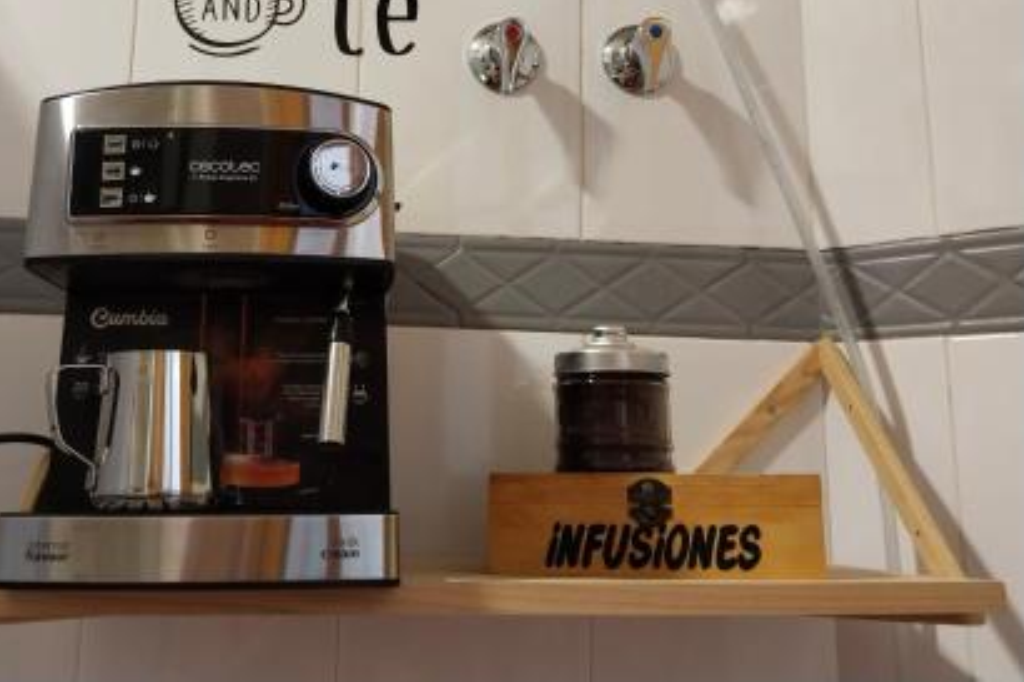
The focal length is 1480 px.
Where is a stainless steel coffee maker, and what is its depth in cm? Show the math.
Location: (213, 338)
Edge pixels: (198, 583), (223, 83)
Size in pixels = √((223 − 198)² + (583 − 83)²) = 501 px
Real size ≈ 31.5 cm
Distance from the camera = focal length × real size / size in pixels = 1480 × 31.5 / 501 = 93.1 cm
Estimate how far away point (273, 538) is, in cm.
87.5
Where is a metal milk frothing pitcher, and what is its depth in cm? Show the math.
Location: (146, 430)
Edge pixels: (143, 350), (151, 508)
Size in pixels = √((151 − 143)² + (508 − 350)²) = 158 px
Real size ≈ 9.6 cm
Distance from the camera = focal length × real size / size in pixels = 1480 × 9.6 / 158 = 89.9 cm
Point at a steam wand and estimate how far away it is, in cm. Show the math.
Location: (338, 375)
Edge pixels: (330, 445), (348, 281)
Size in pixels = √((348 − 330)² + (445 − 281)²) = 165 px
Real size ≈ 10.2 cm
Distance from the camera = focal length × real size / size in pixels = 1480 × 10.2 / 165 = 91.5 cm
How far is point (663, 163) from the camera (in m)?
1.215
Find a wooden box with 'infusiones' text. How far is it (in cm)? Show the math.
Location: (655, 525)
Edge pixels: (488, 525), (822, 528)
Size in pixels = √((822 − 488)² + (528 − 525)²) = 334 px
Real size ≈ 22.0 cm
Distance from the camera = focal length × real size / size in pixels = 1480 × 22.0 / 334 = 97.5 cm
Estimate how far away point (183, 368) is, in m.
0.922
